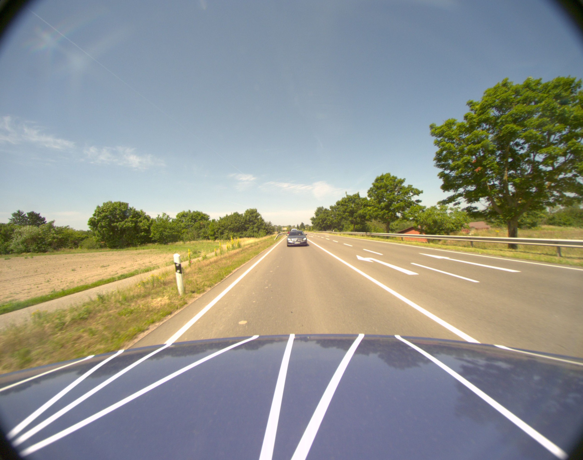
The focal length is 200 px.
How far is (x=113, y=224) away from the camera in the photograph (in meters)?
46.5

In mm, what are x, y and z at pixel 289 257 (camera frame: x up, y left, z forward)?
(-1503, 168, 12439)

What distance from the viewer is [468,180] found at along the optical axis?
13.3 metres

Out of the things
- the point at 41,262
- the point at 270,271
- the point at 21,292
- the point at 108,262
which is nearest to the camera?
the point at 270,271

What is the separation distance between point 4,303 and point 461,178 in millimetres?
25613

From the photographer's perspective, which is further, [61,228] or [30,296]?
[61,228]

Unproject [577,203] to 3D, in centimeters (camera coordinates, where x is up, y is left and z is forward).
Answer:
(142, -1394, 1002)

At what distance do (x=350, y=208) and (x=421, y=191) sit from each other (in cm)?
1562

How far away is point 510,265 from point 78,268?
3213 cm

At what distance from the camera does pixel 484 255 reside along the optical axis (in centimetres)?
1030

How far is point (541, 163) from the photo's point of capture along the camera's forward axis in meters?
10.8

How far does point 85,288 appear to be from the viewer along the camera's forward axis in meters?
11.2

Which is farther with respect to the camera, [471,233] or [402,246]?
[471,233]

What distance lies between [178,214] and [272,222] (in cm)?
3098

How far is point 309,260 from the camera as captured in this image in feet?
34.9

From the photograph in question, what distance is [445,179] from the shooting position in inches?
578

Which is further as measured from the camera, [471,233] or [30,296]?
[471,233]

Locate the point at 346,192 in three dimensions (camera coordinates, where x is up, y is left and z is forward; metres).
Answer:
(8.46, -11.56, 43.98)

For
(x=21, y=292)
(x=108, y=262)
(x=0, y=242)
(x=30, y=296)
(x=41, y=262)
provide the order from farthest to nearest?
(x=0, y=242) → (x=41, y=262) → (x=108, y=262) → (x=21, y=292) → (x=30, y=296)

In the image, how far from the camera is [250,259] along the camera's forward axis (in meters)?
11.7

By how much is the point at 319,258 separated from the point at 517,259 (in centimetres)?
850

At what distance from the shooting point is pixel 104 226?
45.9 m

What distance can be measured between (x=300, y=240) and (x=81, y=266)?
23.9 meters
